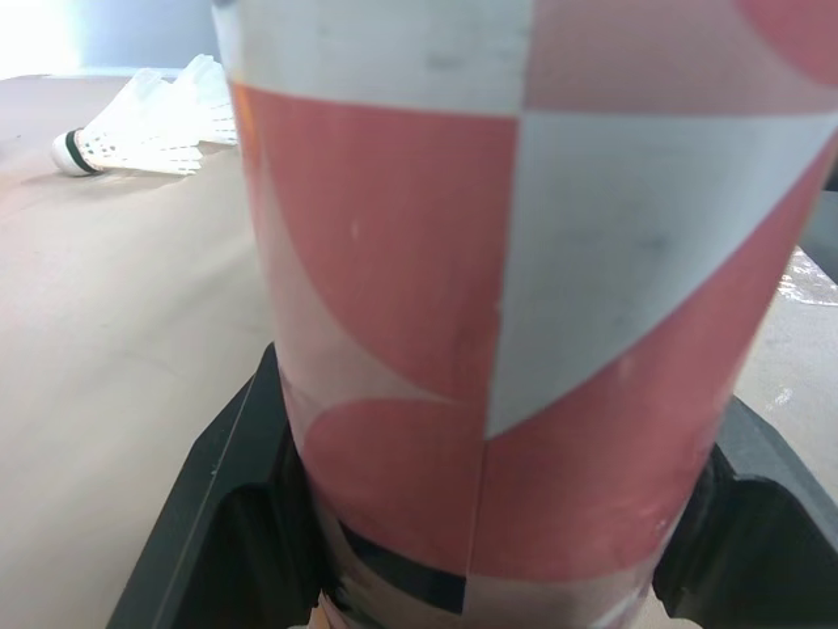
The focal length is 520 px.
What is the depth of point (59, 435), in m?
0.12
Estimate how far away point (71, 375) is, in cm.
14.0
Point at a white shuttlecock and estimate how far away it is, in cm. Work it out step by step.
Pixel: (147, 130)
Opposite edges: (126, 84), (126, 168)
Span in the image = 168 - 84 = 84 px
True span ≈ 4.8 cm
Depth = focal length · true span / span in the image = 520 · 4.8 / 84 = 29.7 cm
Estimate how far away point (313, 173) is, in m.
0.05
